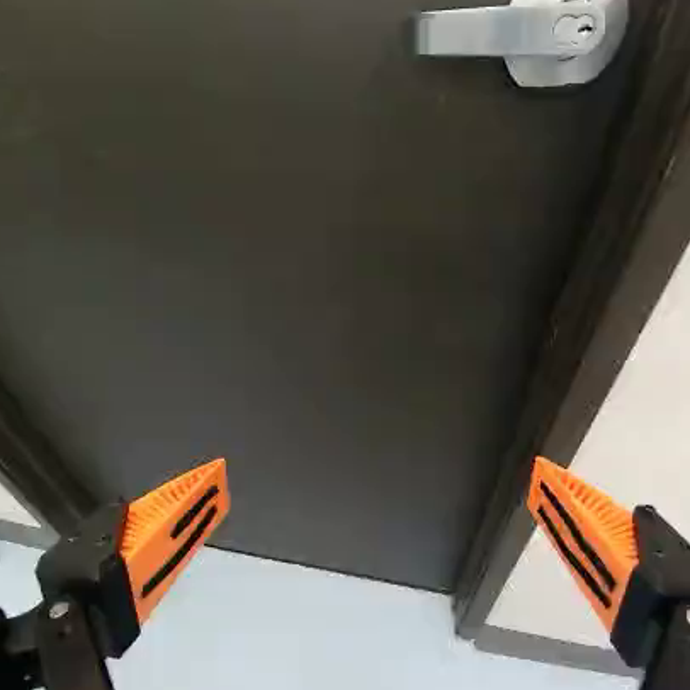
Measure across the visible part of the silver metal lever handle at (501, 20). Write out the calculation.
Actual size ≈ 14.1 cm
Opposite edges: (415, 20), (627, 20)
Size in pixels = 627 - 415 = 212 px
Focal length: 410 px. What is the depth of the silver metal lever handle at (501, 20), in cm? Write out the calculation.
Distance from the camera = focal length · actual size / size in pixels = 410 · 14.1 / 212 = 27.3 cm
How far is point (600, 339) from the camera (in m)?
0.347
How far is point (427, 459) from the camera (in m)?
0.619
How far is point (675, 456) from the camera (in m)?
0.423
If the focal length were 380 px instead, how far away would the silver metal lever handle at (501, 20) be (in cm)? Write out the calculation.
Distance from the camera = focal length · actual size / size in pixels = 380 · 14.1 / 212 = 25.3 cm
